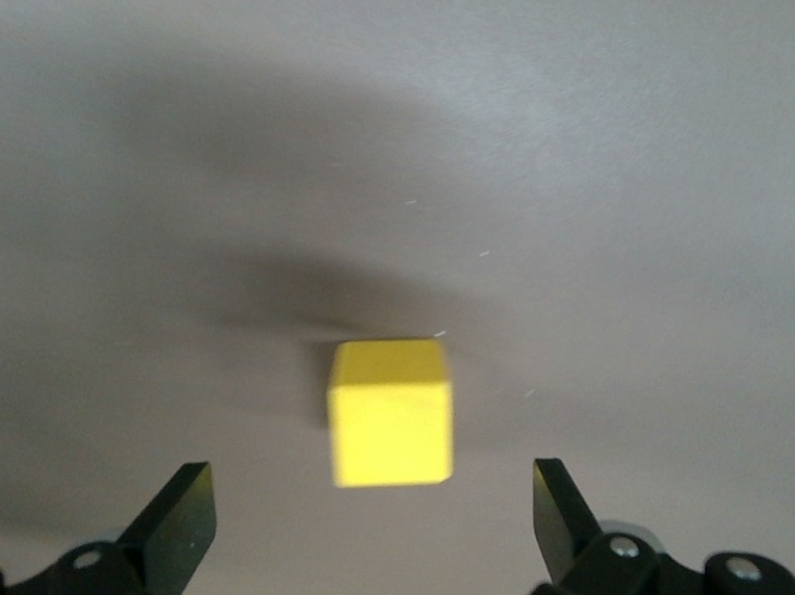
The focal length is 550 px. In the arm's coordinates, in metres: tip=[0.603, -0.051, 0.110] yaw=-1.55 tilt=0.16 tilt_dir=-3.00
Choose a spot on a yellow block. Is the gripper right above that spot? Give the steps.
Yellow block: pixel (389, 388)
Going straight down, the gripper lands at: (381, 328)
Error right in the image ≈ 0.004 m
Error up in the image ≈ -0.009 m
Image right, in the arm's axes = (cos(yaw), sin(yaw)) = (cos(-1.55), sin(-1.55)) = (0.021, -1.000)
Image up, in the arm's axes = (-sin(yaw), cos(yaw)) = (1.000, 0.021)
Move = error right * image right + error up * image up = 0.004 * (0.021, -1.000) + (-0.009) * (1.000, 0.021) = (-0.009, -0.004) m
New position = tip + move = (0.603, -0.051) + (-0.009, -0.004) = (0.594, -0.055) m
Length of the move = sqrt((-0.009)^2 + (-0.004)^2) = 0.010 m
Lined up (within 0.02 m)? 0.010 < 0.02, so yes
